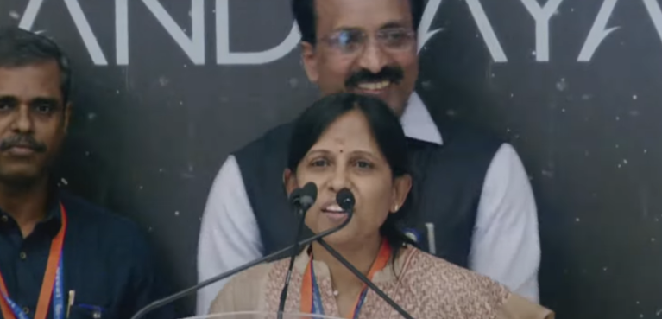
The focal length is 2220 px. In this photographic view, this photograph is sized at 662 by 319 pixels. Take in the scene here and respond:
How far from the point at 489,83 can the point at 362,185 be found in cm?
56

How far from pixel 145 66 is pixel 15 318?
814mm

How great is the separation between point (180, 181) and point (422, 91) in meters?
0.72

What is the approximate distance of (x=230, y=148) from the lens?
622cm

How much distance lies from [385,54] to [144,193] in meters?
0.78

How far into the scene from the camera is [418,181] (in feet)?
19.8

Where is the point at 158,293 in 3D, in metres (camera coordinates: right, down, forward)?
(-0.48, 0.37, 6.15)

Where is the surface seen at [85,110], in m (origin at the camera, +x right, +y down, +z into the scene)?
(-0.70, -0.14, 6.28)

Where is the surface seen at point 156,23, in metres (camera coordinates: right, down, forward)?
(-0.49, -0.38, 6.29)

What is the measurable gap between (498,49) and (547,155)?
1.07 ft

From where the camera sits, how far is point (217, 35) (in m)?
6.28

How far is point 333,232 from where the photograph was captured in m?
5.56

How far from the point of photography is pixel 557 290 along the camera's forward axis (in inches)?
242

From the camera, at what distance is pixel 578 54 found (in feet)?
20.3

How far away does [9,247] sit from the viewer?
6.10 metres

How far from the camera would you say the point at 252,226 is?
6.08m

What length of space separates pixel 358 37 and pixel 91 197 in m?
0.88

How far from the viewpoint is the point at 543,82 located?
6188mm
